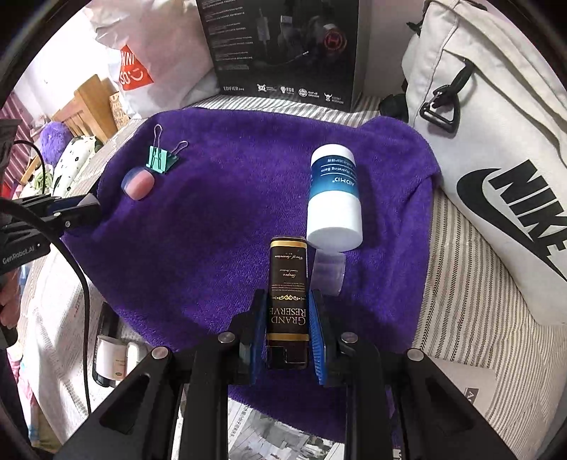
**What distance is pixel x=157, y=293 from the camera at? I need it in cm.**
14.7 cm

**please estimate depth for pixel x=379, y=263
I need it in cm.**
14.5 cm

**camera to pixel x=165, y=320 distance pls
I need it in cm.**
13.5 cm

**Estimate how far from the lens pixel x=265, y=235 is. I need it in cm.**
16.2 cm

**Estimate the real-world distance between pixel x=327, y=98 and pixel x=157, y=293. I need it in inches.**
11.3 in

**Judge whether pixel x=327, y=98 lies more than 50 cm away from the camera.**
No

